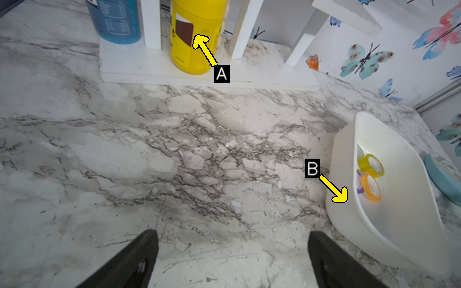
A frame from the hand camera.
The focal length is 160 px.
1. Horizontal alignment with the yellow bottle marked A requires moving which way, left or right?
left
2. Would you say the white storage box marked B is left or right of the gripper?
right
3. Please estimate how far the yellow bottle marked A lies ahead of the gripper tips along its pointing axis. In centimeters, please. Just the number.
20.0
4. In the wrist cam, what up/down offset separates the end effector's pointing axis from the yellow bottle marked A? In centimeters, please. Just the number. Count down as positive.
-11.3
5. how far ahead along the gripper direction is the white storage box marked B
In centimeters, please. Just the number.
10.5
